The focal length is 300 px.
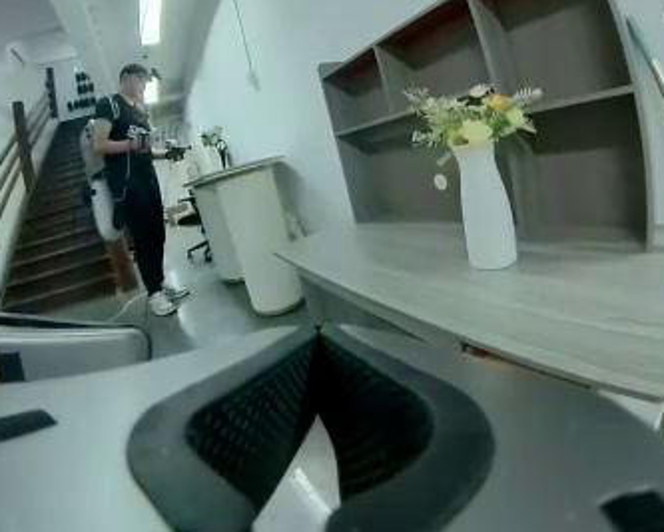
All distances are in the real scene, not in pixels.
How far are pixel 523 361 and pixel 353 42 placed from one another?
1.061 m

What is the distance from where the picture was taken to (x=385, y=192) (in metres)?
1.079

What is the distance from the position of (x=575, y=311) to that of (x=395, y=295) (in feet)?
0.953

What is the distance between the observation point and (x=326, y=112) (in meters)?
1.190

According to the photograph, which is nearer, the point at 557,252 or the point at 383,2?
the point at 557,252

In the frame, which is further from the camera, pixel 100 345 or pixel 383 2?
pixel 383 2

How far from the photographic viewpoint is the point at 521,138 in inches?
21.45

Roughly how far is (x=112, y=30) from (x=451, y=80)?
3.563 meters

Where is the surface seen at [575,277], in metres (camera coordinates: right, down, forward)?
(0.389, 0.040, 0.425)

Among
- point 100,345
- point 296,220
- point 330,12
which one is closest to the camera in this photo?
point 100,345

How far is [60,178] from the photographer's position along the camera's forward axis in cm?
316.4

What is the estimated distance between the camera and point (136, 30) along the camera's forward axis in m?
2.225

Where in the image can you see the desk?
(509, 299)

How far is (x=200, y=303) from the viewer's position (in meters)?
1.890

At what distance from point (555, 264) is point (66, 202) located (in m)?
4.480

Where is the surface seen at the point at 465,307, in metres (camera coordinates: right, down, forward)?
(0.206, 0.071, 0.463)

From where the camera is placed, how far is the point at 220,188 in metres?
1.335

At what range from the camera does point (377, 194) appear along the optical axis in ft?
3.654
